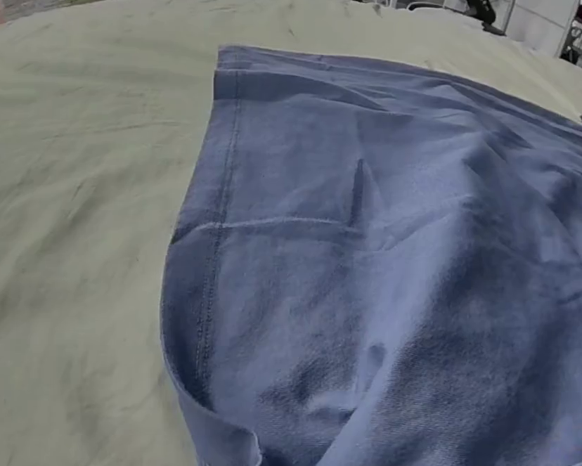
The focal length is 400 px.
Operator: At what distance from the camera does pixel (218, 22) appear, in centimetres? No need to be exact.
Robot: 51 cm
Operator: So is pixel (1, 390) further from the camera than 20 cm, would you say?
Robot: No
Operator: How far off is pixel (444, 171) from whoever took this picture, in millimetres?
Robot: 249 mm
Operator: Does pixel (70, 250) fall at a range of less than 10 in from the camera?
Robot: Yes
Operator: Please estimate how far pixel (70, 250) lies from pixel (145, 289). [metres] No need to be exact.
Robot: 0.04 m
